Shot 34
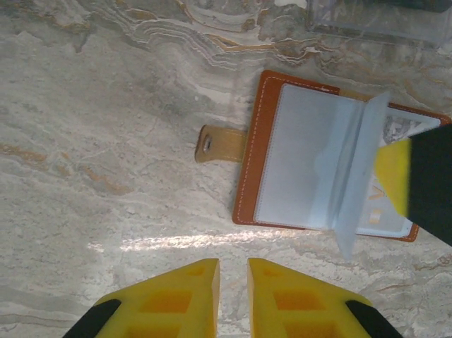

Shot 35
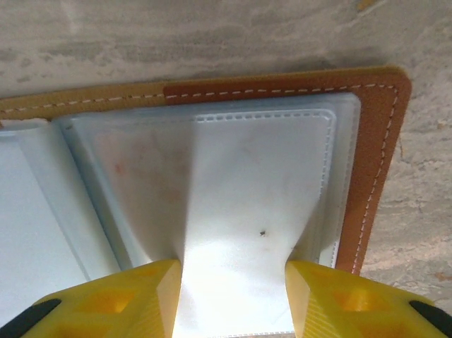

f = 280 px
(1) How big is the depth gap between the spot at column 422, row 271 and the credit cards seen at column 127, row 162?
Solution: Depth difference is 0.040 m.
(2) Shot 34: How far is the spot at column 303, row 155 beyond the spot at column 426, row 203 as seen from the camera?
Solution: Something like 0.079 m.
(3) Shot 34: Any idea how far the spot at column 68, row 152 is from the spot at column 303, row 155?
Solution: It comes to 0.151 m.
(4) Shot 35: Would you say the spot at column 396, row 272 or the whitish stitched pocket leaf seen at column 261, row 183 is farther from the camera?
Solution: the spot at column 396, row 272
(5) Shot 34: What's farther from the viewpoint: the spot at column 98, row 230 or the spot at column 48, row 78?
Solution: The spot at column 98, row 230 is deeper.
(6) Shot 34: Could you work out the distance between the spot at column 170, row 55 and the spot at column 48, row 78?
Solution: My estimate is 0.072 m.
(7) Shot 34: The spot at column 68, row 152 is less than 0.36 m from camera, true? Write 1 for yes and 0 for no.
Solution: 1
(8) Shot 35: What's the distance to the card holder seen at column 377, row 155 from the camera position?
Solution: Close to 0.075 m.
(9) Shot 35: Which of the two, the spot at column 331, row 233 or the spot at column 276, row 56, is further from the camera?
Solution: the spot at column 331, row 233
